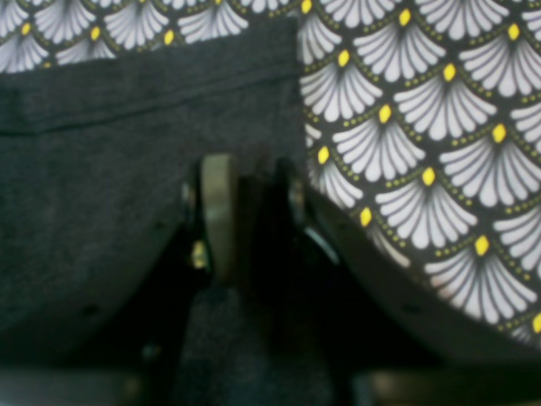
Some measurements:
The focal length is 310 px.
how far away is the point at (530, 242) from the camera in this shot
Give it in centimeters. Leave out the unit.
10.4
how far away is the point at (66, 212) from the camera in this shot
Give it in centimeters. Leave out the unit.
11.6
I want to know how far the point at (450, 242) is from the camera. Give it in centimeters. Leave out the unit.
10.7
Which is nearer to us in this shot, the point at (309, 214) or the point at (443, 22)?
point at (309, 214)
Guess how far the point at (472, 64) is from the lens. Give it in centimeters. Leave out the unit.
11.3
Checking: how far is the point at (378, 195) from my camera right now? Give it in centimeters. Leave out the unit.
11.1
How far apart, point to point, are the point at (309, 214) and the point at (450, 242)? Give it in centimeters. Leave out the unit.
5.4
